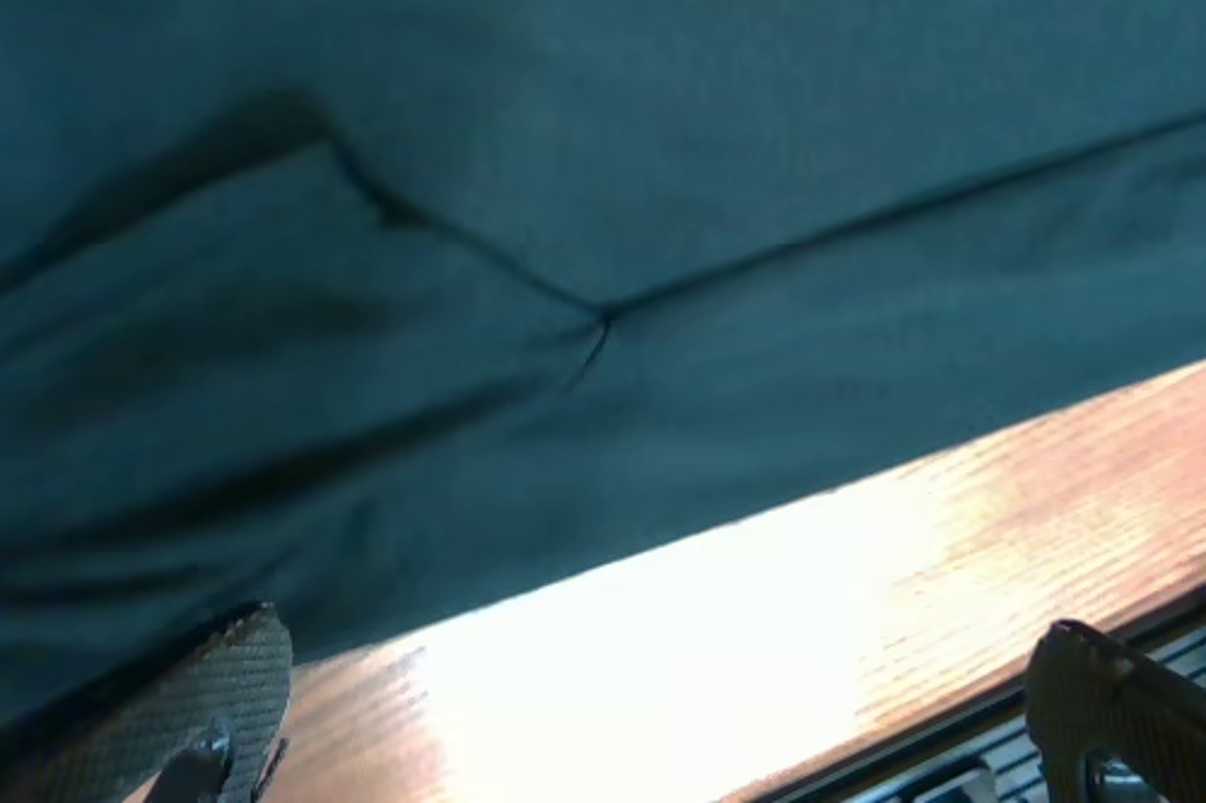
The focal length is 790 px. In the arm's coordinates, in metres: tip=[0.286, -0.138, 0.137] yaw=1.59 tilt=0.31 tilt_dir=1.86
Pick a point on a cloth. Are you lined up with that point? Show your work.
Cloth: at (459, 256)
Where the gripper would land: (510, 304)
Error right in the picture ~ -0.013 m
Error up in the picture ~ 0.014 m
Picture right, in the arm's axes = (cos(yaw), sin(yaw)) = (cos(1.59), sin(1.59)) = (-0.019, 1.000)
Picture up, in the arm's axes = (-sin(yaw), cos(yaw)) = (-1.000, -0.019)
Move = error right * picture right + error up * picture up = -0.013 * (-0.019, 1.000) + 0.014 * (-1.000, -0.019) = (-0.014, -0.013) m
New position = tip + move = (0.286, -0.138) + (-0.014, -0.013) = (0.272, -0.151) m
Length of the move = sqrt((-0.014)**2 + (-0.013)**2) = 0.019 m
Lined up (within 0.02 m)? 0.019 < 0.02, so yes
